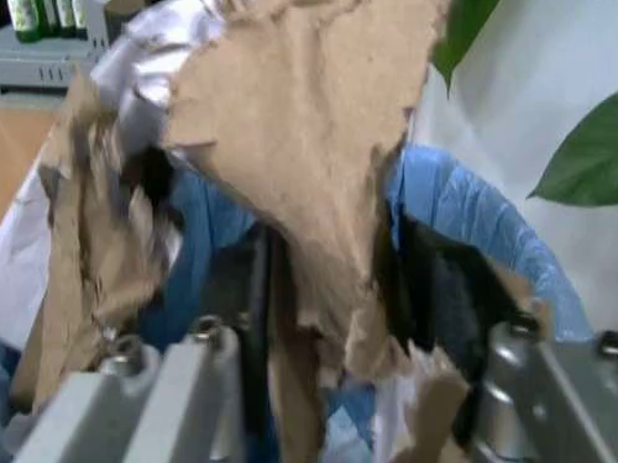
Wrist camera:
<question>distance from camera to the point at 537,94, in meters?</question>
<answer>0.432</answer>
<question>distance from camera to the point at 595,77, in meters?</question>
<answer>0.398</answer>
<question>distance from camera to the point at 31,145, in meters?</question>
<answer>1.083</answer>
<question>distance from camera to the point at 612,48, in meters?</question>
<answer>0.382</answer>
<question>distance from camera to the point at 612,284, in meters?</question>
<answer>0.484</answer>
